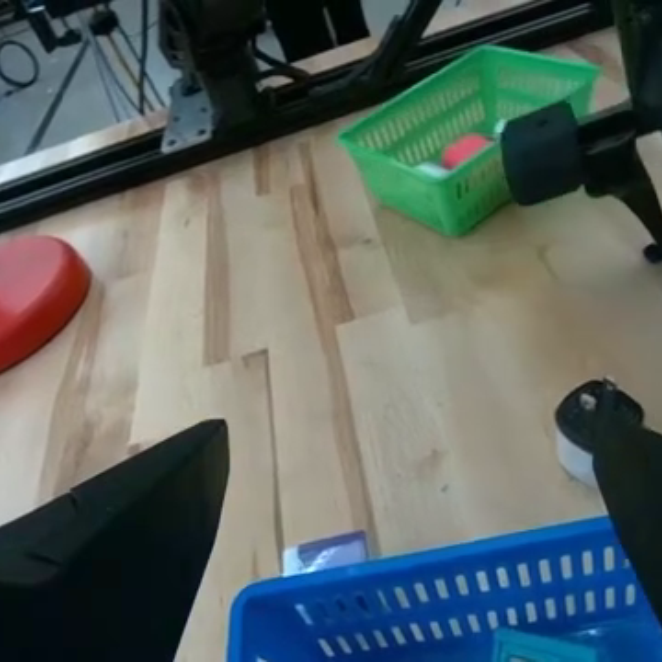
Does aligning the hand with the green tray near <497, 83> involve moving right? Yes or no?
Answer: Yes
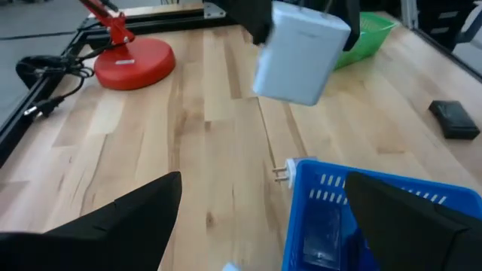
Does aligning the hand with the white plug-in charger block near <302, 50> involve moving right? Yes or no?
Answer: Yes
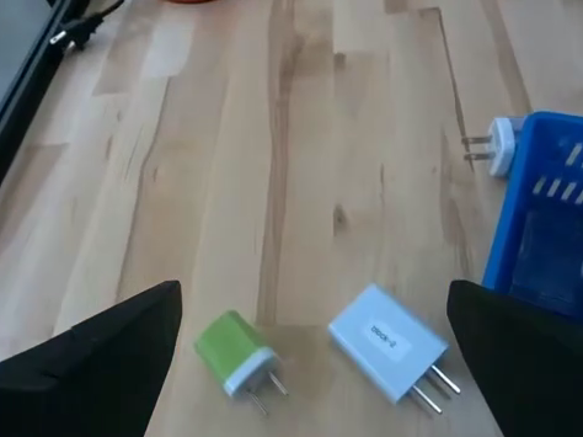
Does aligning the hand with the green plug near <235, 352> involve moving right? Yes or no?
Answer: No
